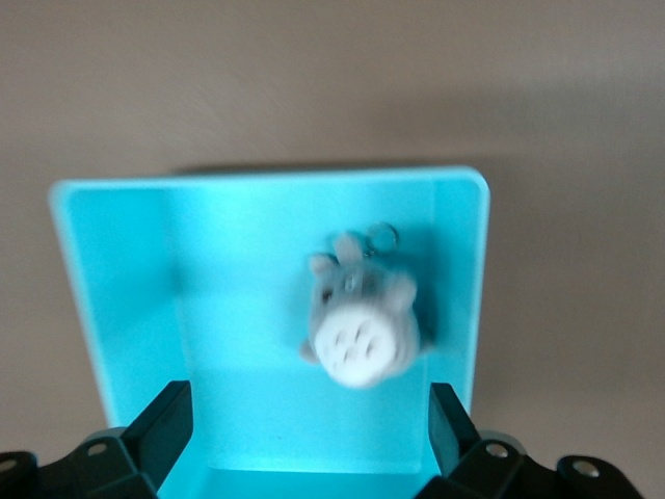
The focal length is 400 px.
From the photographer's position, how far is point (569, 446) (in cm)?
38.0

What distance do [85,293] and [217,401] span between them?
0.185 meters

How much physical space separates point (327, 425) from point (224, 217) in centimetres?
22.0

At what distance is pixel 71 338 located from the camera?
0.371 meters

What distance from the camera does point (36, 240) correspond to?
1.121ft

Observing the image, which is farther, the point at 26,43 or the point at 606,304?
the point at 606,304

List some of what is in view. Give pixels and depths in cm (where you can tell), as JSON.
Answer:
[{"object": "key ring", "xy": [363, 335]}, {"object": "container", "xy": [75, 270], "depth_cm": 24.0}]

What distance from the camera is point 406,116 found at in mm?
295

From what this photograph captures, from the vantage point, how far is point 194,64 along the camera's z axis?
29.1 centimetres

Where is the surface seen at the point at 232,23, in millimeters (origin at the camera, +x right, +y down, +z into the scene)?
(-73, -162, 282)

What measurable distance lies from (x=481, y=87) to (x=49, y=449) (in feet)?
1.741

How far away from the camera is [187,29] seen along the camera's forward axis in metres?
0.284

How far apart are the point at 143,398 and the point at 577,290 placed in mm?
356

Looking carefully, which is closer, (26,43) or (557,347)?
(26,43)

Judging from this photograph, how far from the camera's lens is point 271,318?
1.158ft

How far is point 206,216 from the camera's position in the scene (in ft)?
1.071

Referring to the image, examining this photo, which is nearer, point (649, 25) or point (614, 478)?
point (614, 478)

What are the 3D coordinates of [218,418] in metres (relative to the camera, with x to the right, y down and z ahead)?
(-0.114, 0.160, 0.390)
